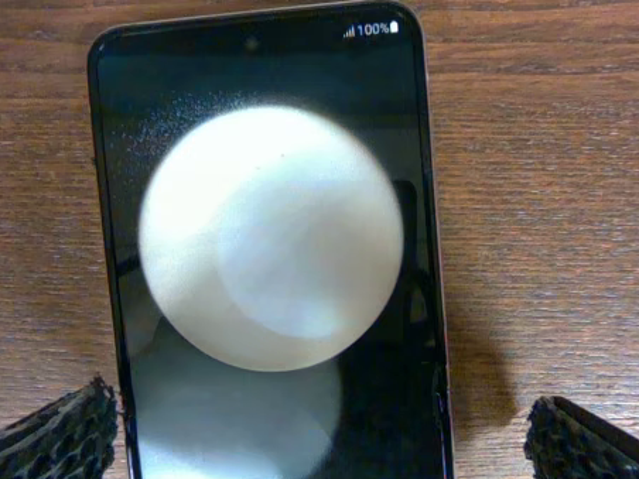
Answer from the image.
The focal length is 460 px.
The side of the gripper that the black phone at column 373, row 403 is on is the right.
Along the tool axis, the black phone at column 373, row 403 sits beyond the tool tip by 8 millimeters.
